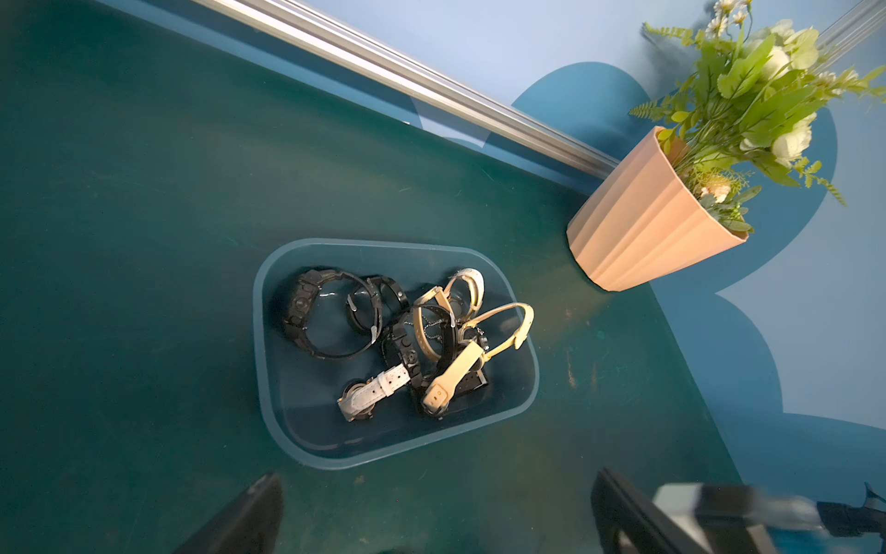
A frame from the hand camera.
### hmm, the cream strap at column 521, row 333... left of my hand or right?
right

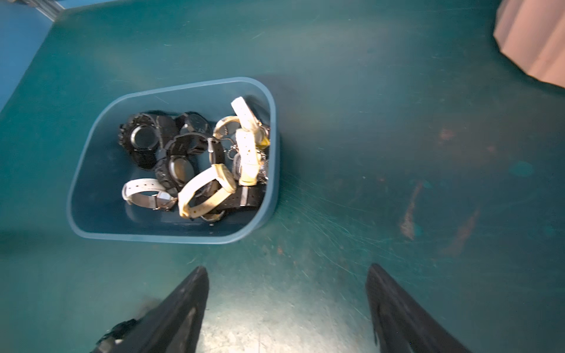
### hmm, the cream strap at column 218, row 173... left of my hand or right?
left

